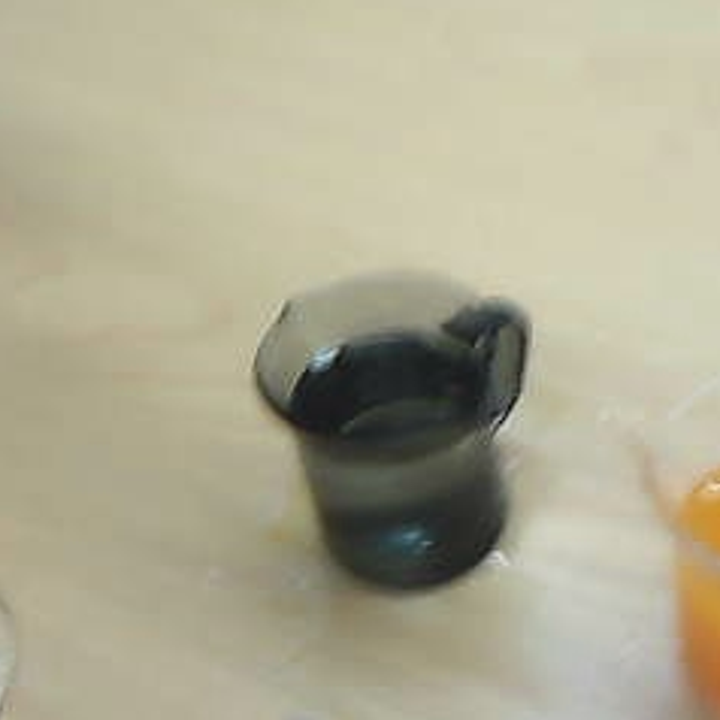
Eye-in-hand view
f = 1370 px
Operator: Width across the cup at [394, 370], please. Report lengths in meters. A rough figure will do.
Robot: 0.05 meters
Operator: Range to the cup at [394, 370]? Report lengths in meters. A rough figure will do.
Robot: 0.36 meters
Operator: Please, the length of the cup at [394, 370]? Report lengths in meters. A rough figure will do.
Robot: 0.08 meters
